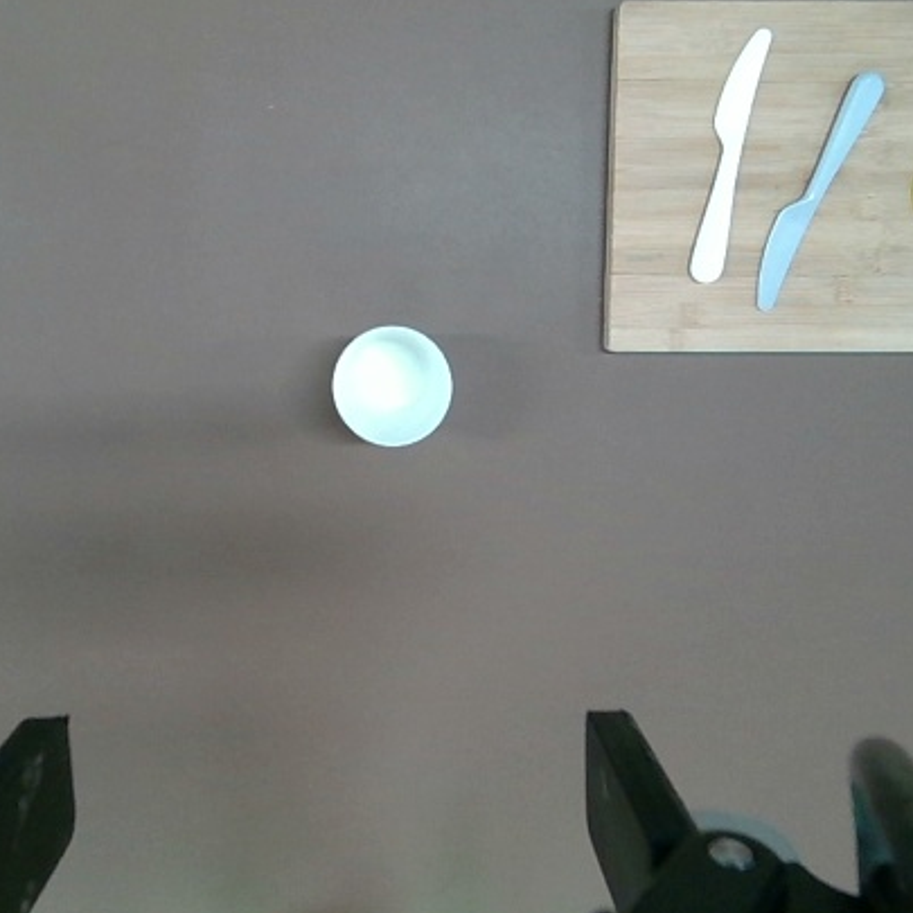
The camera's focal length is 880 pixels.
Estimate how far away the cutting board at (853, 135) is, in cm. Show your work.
Real size ≈ 23.6 cm
Edge pixels: (853, 3), (853, 350)
Size in pixels = 350 - 3 = 347 px
Depth = focal length × real size / size in pixels = 880 × 23.6 / 347 = 59.9 cm
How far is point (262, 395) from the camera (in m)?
0.635
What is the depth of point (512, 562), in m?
0.653
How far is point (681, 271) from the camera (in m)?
0.610
